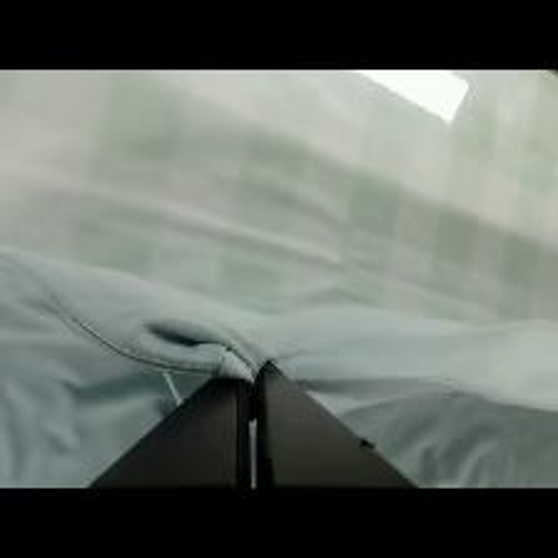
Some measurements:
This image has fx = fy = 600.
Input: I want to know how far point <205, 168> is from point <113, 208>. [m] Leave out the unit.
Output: 0.053
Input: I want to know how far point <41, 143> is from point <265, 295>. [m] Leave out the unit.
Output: 0.133
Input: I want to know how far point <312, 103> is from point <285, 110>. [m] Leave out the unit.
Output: 0.020
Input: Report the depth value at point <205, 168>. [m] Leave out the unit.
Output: 0.302
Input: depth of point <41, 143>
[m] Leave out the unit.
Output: 0.260
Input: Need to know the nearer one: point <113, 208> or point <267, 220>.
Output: point <113, 208>
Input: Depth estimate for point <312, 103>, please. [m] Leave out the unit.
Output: 0.334
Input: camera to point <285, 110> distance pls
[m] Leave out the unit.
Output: 0.325
